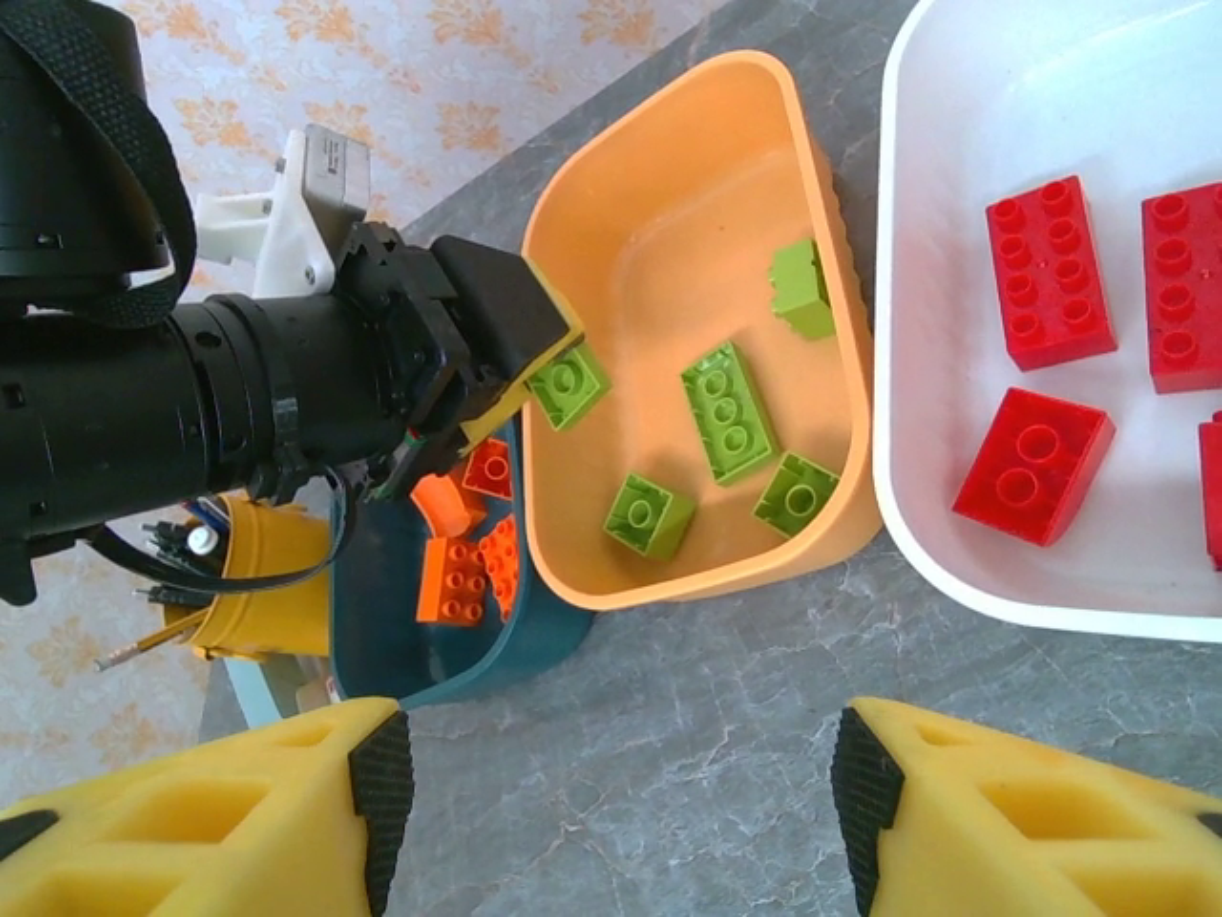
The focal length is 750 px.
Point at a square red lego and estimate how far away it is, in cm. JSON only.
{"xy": [1180, 224], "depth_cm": 24.0}
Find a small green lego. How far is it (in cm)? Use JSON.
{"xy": [799, 488], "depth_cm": 30.3}
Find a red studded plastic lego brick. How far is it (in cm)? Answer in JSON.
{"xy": [1045, 266], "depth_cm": 26.6}
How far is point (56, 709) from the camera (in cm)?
63.5
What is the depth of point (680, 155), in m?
0.39
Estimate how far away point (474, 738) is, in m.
0.42
